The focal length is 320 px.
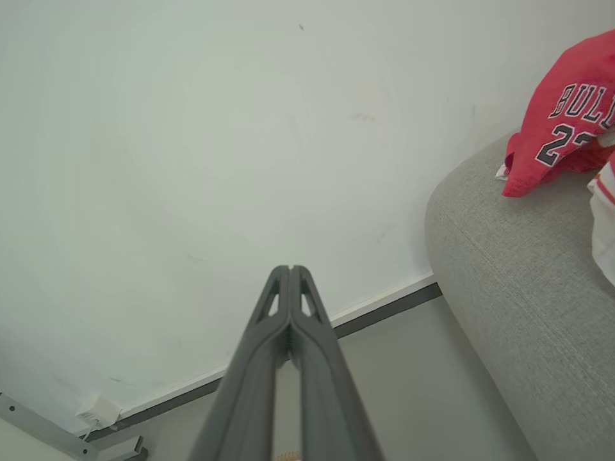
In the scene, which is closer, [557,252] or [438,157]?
[557,252]

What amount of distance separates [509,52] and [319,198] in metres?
0.372

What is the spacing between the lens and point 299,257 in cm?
65.8

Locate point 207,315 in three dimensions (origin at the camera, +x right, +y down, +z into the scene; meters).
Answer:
(-0.243, 0.208, 0.726)

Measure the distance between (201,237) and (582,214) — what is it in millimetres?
582

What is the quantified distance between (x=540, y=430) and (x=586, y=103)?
0.824 ft

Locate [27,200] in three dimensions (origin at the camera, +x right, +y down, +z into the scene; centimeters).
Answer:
(-55.7, -6.2, 58.2)

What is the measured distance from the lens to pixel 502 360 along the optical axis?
0.902 feet

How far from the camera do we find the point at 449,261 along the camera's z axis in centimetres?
37.9

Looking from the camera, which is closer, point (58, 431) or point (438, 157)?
point (438, 157)

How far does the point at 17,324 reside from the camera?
72.6 cm

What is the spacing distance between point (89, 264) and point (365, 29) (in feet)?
2.288

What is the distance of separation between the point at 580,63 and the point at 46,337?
1106 mm

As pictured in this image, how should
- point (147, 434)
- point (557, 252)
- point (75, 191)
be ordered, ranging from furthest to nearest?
point (147, 434) > point (75, 191) > point (557, 252)

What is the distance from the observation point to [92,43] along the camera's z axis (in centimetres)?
47.4

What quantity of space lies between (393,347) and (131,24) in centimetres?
75.3

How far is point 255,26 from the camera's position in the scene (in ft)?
1.555

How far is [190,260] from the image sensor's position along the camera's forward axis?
2.151 feet

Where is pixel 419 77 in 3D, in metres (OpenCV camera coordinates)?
(0.175, -0.240, 0.511)

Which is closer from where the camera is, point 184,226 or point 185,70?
point 185,70

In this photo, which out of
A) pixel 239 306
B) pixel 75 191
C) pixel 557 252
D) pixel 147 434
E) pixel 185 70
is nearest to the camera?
pixel 557 252

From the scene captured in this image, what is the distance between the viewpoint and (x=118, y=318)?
72.4cm

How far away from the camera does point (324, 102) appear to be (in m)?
0.525
